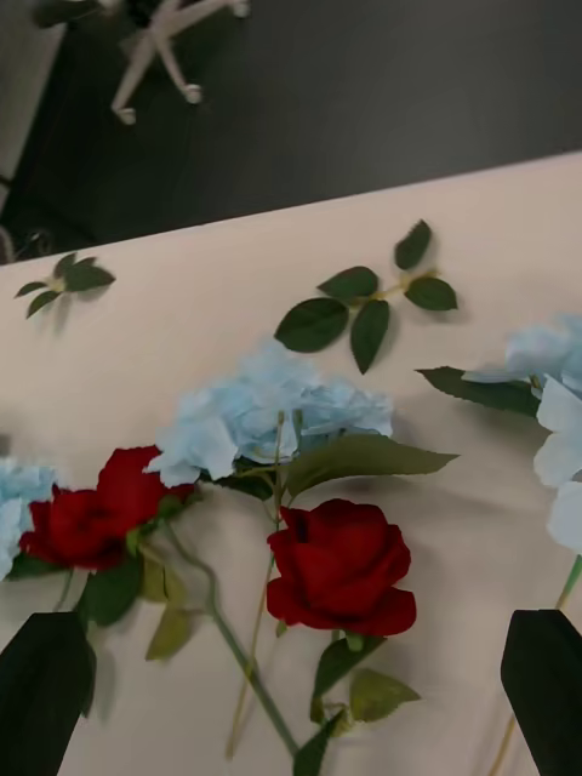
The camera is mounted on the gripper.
Input: Hey, how wide's the rose seen at x=341, y=569? In cm, please.
Output: Best guess: 8.1 cm.
